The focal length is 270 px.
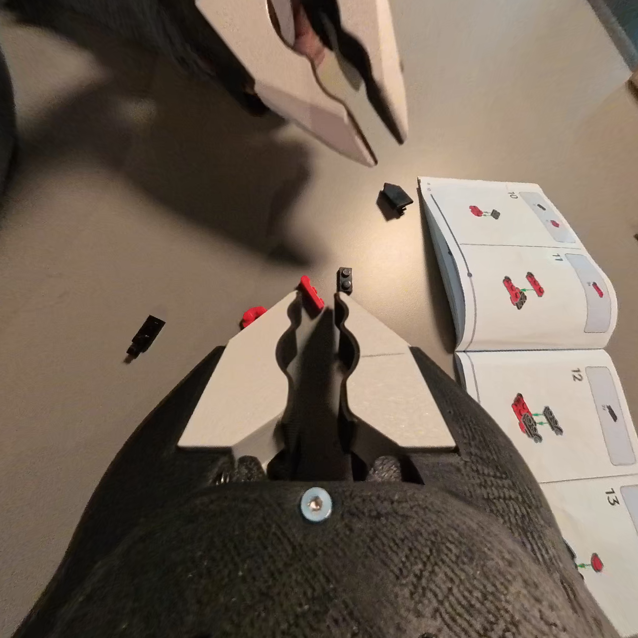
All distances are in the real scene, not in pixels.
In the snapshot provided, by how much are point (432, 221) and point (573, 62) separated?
0.954 feet

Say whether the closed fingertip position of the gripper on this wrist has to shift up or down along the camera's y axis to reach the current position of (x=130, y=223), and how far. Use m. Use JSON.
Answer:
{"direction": "up", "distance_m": 0.043}

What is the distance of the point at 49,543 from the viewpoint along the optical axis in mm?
111

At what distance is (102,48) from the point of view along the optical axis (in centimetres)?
20.1

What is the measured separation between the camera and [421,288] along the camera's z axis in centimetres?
17.2

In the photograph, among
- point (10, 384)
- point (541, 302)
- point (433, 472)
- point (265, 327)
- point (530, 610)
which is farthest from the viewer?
point (541, 302)

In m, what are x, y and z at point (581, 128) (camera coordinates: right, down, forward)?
(0.241, -0.175, 0.246)

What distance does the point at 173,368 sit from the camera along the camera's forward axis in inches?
5.44

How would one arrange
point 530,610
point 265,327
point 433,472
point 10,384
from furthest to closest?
point 10,384 > point 265,327 > point 433,472 > point 530,610

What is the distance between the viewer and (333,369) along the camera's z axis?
14.8cm

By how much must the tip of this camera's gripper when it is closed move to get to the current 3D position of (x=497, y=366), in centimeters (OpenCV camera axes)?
(10.6, 4.1, 0.4)

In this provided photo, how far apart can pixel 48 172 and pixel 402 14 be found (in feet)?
1.13

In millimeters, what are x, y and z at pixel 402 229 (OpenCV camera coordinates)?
(58, -62, 185)

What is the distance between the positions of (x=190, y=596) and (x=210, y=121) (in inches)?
9.70

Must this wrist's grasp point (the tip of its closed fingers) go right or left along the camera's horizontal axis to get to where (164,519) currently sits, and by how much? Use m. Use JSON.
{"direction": "left", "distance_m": 0.027}

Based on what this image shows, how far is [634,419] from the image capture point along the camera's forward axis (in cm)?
16.1

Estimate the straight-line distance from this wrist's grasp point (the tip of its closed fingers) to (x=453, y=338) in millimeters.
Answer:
87

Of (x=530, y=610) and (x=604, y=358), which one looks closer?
(x=530, y=610)

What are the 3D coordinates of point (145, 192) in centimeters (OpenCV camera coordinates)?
(-10.9, -8.0, 16.8)

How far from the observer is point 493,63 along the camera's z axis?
260mm

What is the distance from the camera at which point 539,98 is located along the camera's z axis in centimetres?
25.2

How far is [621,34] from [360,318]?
19.95 inches

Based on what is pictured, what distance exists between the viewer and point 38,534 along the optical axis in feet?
0.36

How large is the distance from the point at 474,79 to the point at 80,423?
39.2 cm

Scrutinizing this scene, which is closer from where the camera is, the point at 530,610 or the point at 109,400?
the point at 530,610

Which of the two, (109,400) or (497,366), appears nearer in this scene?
(109,400)

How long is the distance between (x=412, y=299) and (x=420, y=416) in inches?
4.31
